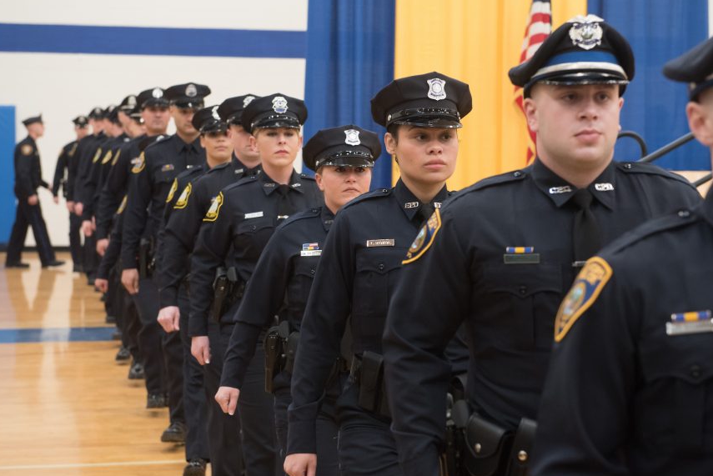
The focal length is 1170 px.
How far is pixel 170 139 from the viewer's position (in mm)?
8010

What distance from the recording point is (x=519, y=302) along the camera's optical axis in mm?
2411

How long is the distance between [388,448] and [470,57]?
406 centimetres

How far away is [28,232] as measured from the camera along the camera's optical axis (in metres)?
19.9

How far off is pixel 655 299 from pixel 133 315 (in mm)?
7525

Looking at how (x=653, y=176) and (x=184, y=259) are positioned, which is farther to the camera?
(x=184, y=259)

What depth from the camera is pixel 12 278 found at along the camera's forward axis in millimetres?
16034

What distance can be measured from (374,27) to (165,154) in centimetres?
179

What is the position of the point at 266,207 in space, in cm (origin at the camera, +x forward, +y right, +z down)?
(541, -41, -14)

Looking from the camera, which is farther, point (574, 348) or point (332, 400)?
point (332, 400)

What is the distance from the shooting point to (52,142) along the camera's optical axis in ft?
62.3

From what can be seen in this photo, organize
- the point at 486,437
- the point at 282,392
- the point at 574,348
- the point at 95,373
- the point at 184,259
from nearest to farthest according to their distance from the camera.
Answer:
the point at 574,348, the point at 486,437, the point at 282,392, the point at 184,259, the point at 95,373

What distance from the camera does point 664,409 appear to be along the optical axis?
174 cm

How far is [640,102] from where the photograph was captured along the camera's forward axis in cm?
720

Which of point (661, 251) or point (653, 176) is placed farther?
point (653, 176)

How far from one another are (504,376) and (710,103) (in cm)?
83

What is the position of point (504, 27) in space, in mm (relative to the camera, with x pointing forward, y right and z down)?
(7117, 902, -1276)

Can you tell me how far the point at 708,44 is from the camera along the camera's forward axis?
5.81 ft

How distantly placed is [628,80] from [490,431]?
80 centimetres

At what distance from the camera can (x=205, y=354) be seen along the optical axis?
18.2 ft

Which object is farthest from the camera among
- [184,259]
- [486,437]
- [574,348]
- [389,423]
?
[184,259]

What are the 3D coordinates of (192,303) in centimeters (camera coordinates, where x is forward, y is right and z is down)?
(559, -78, 31)

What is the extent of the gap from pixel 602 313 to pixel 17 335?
10228 millimetres
